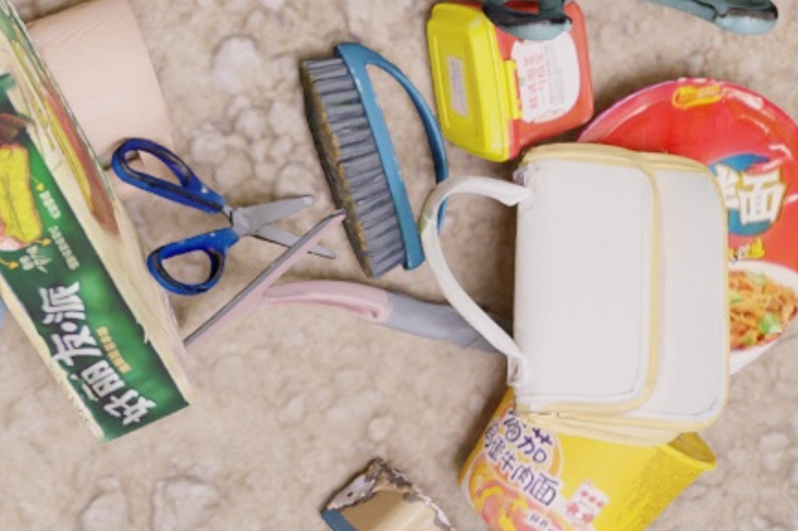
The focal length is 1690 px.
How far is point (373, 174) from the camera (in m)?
0.975
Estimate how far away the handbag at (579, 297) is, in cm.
94.6
